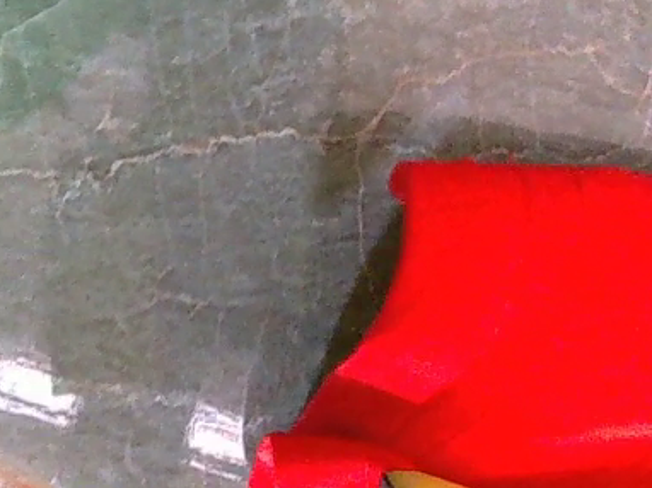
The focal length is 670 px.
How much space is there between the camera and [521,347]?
0.353ft

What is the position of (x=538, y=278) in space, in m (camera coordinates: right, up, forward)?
(0.031, -0.005, 0.104)

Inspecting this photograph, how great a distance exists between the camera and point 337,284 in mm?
108

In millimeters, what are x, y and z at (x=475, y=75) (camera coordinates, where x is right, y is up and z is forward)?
(21, 24, 101)

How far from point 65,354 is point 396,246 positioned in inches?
2.21

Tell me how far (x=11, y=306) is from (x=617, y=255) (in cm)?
9.3

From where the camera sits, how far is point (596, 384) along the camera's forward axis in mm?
111

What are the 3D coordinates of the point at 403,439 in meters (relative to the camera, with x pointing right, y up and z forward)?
(0.012, -0.032, 0.110)

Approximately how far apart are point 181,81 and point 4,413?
6.3cm

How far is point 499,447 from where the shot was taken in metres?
0.113

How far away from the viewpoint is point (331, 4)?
0.310 feet

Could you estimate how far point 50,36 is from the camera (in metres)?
0.090

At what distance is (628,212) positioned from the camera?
104 mm

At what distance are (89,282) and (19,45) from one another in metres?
0.036

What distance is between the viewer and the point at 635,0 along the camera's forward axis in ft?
0.331

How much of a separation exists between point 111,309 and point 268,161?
1.35 inches

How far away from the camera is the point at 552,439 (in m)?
0.113
